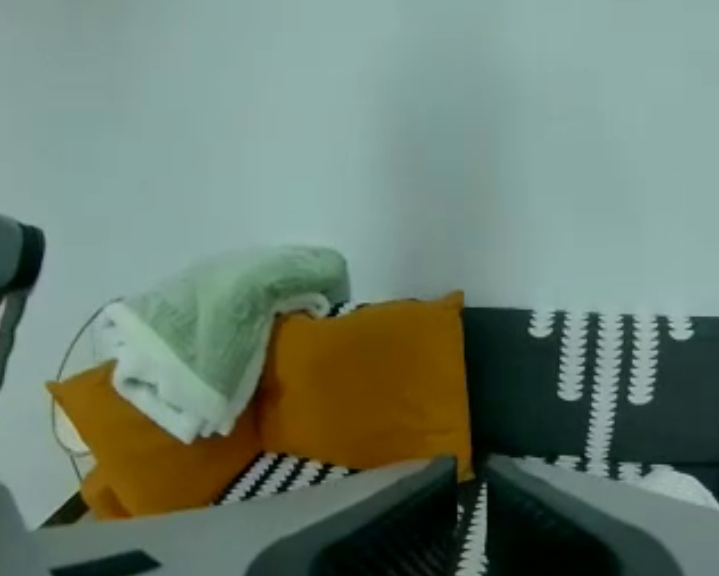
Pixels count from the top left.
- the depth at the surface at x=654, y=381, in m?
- 0.46 m
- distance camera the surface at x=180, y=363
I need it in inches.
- 24 in
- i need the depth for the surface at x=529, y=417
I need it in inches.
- 24 in
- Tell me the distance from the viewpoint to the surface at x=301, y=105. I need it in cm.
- 77 cm
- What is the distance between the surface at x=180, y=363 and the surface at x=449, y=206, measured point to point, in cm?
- 58 cm
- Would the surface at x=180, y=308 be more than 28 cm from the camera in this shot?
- Yes
